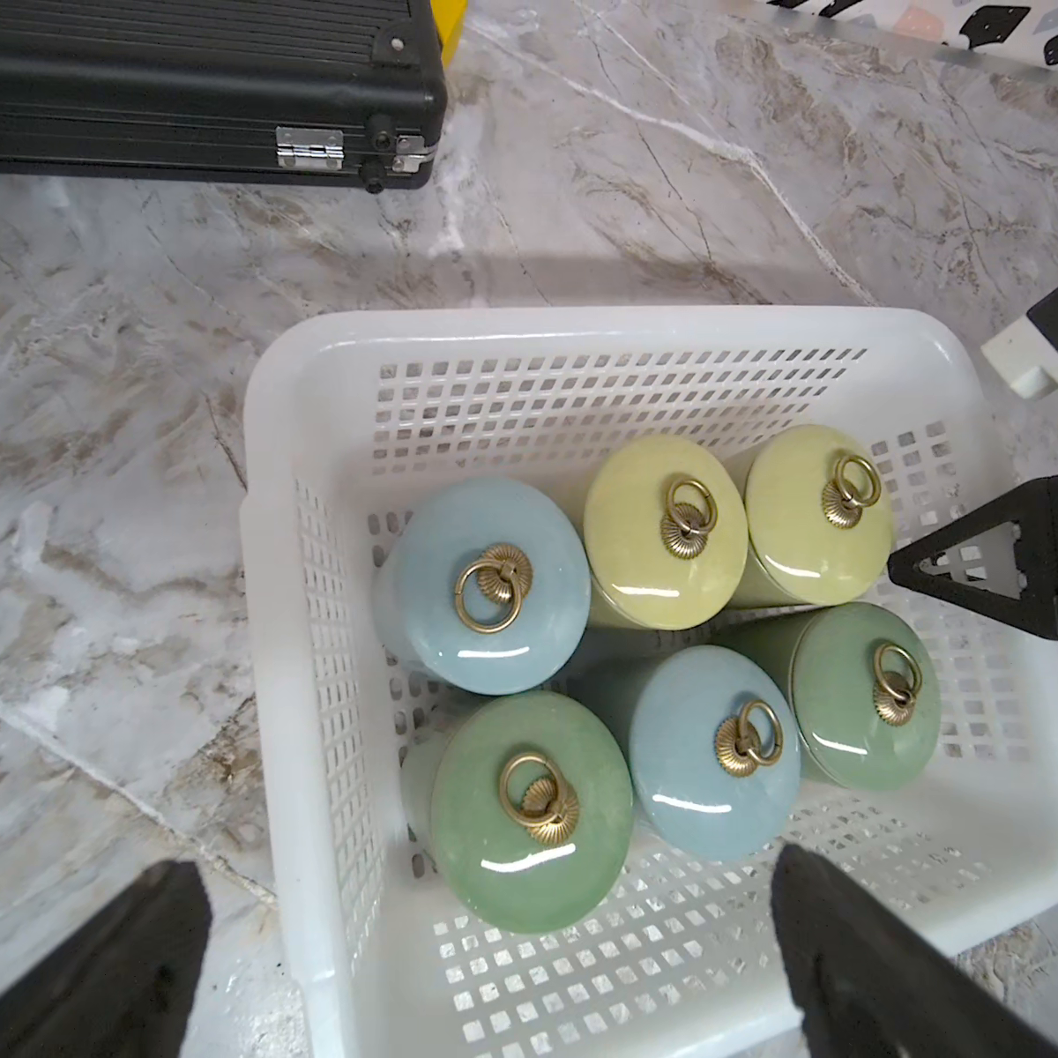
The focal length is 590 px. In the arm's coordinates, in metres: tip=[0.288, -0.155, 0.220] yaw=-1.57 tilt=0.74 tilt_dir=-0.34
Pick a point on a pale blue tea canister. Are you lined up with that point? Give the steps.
Pale blue tea canister: pixel (479, 600)
Going straight down, the gripper lands at: (374, 757)
Offset right in the image ≈ 0.026 m
Offset up in the image ≈ 0.056 m
Image right, in the arm's axes = (cos(yaw), sin(yaw)) = (cos(-1.57), sin(-1.57)) = (0.001, -1.000)
Image up, in the arm's axes = (-sin(yaw), cos(yaw)) = (1.000, 0.001)
Move = offset right × image right + offset up × image up = 0.026 × (0.001, -1.000) + 0.056 × (1.000, 0.001) = (0.056, -0.026) m
New position = tip + move = (0.288, -0.155) + (0.056, -0.026) = (0.344, -0.181) m
Distance to move = √(0.056² + (-0.026)²) = 0.062 m
Lined up (within 0.02 m)? 0.062 ≥ 0.02, so no
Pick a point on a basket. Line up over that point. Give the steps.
Basket: pixel (391, 402)
Going straight down, the gripper lands at: (374, 757)
Offset right in the image ≈ -0.003 m
Offset up in the image ≈ 0.135 m
Image right, in the arm's axes = (cos(yaw), sin(yaw)) = (cos(-1.57), sin(-1.57)) = (0.001, -1.000)
Image up, in the arm's axes = (-sin(yaw), cos(yaw)) = (1.000, 0.001)
Move = offset right × image right + offset up × image up = -0.003 × (0.001, -1.000) + 0.135 × (1.000, 0.001) = (0.135, 0.003) m
New position = tip + move = (0.288, -0.155) + (0.135, 0.003) = (0.423, -0.152) m
Distance to move = √(0.135² + 0.003²) = 0.135 m
Lined up to begin with (within 0.02 m)? 0.135 ≥ 0.02, so no
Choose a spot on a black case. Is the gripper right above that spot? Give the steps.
Black case: pixel (185, 90)
Going straight down, the gripper lands at: (374, 757)
Offset right in the image ≈ -0.095 m
Offset up in the image ≈ 0.271 m
Image right, in the arm's axes = (cos(yaw), sin(yaw)) = (cos(-1.57), sin(-1.57)) = (0.001, -1.000)
Image up, in the arm's axes = (-sin(yaw), cos(yaw)) = (1.000, 0.001)
Move = offset right × image right + offset up × image up = -0.095 × (0.001, -1.000) + 0.271 × (1.000, 0.001) = (0.271, 0.095) m
New position = tip + move = (0.288, -0.155) + (0.271, 0.095) = (0.559, -0.060) m
Distance to move = √(0.271² + 0.095²) = 0.287 m
Lined up (within 0.02 m)? 0.287 ≥ 0.02, so no
